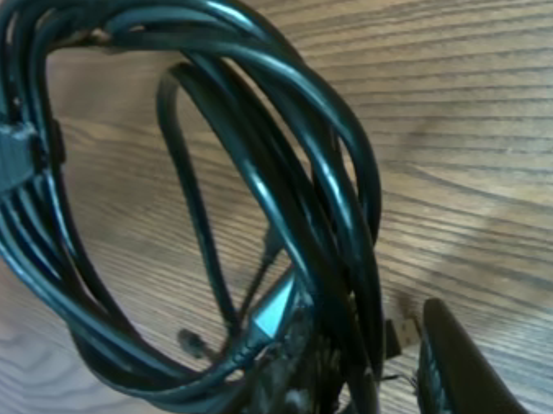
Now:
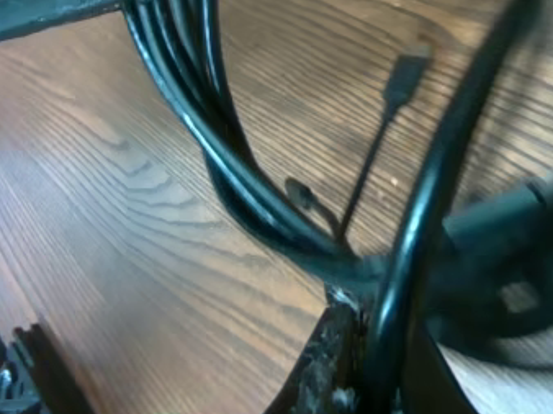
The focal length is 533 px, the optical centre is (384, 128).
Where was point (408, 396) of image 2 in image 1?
on the gripper
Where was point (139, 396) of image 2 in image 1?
out of view
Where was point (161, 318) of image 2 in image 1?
out of view
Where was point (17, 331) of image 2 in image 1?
out of view
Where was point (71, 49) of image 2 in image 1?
out of view
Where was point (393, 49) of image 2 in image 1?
hidden
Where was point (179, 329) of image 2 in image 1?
out of view
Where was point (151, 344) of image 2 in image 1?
out of view
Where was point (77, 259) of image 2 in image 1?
out of view
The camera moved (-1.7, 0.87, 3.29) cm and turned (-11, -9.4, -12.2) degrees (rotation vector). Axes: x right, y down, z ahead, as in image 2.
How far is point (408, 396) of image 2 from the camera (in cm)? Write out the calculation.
Same point in image 1: it moves with the camera, so can't triangulate
Depth ≈ 6.0 cm
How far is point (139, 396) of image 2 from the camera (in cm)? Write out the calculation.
Same point in image 1: out of view, so can't triangulate
Depth ≈ 37.5 cm
